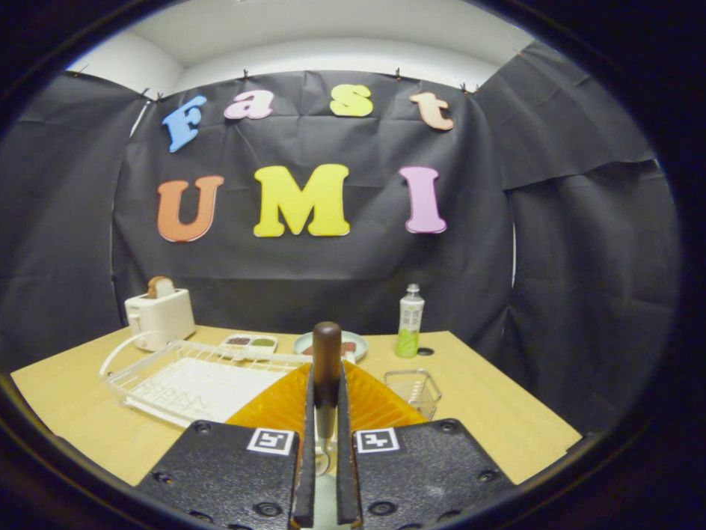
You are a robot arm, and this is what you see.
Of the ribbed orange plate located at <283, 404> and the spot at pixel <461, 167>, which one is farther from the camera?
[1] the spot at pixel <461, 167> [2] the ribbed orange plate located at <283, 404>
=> [1]
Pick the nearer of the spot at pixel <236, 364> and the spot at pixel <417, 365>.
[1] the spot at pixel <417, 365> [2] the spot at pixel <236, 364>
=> [2]
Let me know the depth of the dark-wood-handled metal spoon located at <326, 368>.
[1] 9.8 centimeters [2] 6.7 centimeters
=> [1]
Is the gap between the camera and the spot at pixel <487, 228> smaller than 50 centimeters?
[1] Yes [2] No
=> [2]
